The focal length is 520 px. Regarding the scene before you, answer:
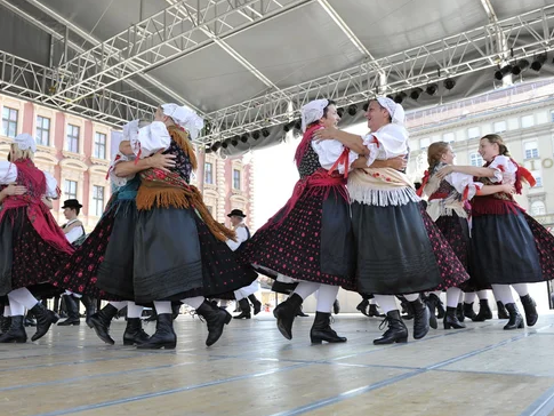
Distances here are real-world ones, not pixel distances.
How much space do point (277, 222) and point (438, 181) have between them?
5.53ft

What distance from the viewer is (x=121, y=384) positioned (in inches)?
54.3

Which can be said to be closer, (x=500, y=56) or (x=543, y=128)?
(x=500, y=56)

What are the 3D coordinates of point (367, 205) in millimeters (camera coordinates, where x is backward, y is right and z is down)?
(-2760, 480, -15)

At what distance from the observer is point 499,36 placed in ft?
23.4

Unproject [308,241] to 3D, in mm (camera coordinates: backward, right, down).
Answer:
(-2716, 168, 177)

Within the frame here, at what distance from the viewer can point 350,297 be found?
28.6 ft

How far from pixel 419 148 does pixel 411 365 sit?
34.4m

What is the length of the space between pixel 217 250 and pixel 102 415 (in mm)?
1718

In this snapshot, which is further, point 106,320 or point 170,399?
point 106,320

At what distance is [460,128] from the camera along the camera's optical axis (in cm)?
3307

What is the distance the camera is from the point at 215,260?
2.68 m

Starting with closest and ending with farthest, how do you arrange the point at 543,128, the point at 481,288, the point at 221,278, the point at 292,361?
1. the point at 292,361
2. the point at 221,278
3. the point at 481,288
4. the point at 543,128

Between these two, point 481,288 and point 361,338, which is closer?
point 361,338

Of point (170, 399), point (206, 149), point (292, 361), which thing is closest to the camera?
point (170, 399)

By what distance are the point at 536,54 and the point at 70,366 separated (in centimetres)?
737

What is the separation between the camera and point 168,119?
280 centimetres

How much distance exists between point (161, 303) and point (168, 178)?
2.08ft

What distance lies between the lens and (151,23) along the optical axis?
8189mm

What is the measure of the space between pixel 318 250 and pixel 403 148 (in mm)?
715

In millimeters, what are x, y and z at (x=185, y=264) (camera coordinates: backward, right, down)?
(-2487, -442, 273)

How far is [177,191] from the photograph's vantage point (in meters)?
2.66

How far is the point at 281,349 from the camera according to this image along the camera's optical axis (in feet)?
7.80
